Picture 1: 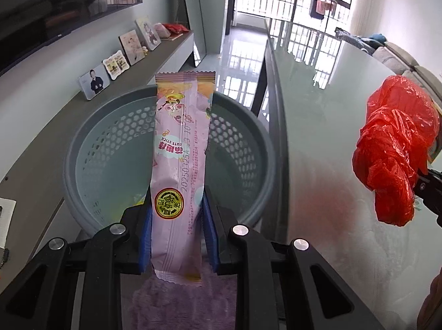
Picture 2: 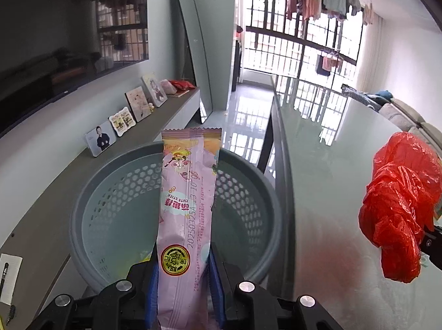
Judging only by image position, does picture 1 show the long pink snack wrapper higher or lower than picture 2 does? higher
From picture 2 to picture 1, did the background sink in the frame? no
